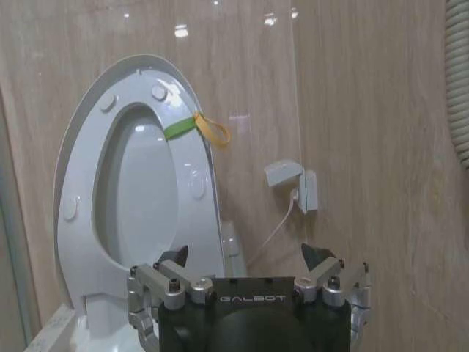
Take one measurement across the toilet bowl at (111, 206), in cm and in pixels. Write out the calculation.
Real span ≈ 37.5 cm
Opposite edges: (54, 217), (215, 189)
Span in the image = √((215 − 54)² + (217 − 189)²) = 163 px
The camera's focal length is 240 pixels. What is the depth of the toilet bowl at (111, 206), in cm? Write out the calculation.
Distance from the camera = focal length × real span ÷ span in the image = 240 × 37.5 ÷ 163 = 55.2 cm
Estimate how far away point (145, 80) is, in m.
0.60
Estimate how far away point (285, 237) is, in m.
0.85
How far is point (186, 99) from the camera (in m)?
0.57
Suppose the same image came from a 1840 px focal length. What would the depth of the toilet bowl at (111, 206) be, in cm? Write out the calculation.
Distance from the camera = focal length × real span ÷ span in the image = 1840 × 37.5 ÷ 163 = 423.3 cm
